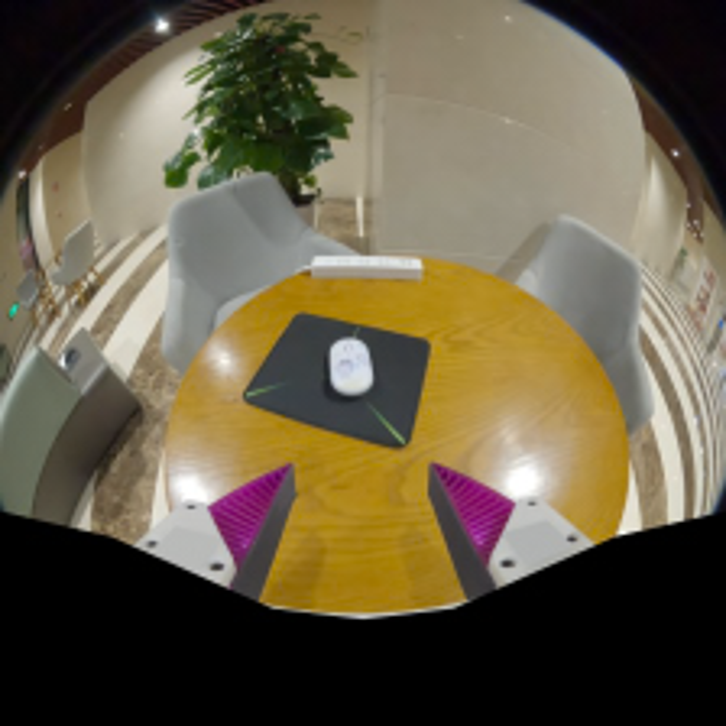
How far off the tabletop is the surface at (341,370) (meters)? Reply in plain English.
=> The surface at (341,370) is 0.022 meters above the tabletop.
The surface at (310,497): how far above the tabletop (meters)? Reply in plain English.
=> Measured up from the tabletop, the surface at (310,497) is at 0.000 meters.
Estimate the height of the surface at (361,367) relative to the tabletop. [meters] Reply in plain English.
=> Relative to the tabletop, the height of the surface at (361,367) is 0.024 meters.
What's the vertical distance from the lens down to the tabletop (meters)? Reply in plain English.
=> The lens's height over the tabletop is 0.336 meters.
